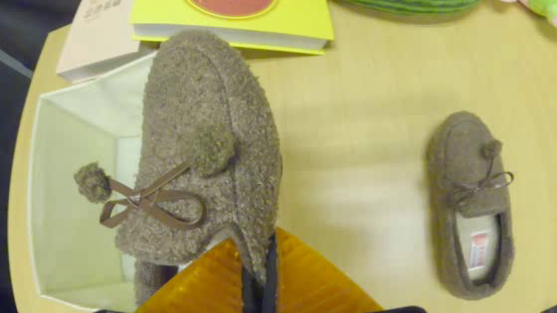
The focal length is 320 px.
The yellow book seen at (232, 0) lies at roughly 36 centimetres from the camera.
The open white storage box seen at (68, 179) lies at roughly 33 centimetres from the camera.
The pale book seen at (102, 25) lies at roughly 39 centimetres from the camera.
The brown fuzzy shoe seen at (207, 139) lies at roughly 13 centimetres from the camera.
The wooden table seen at (366, 139) lies at roughly 38 centimetres from the camera.
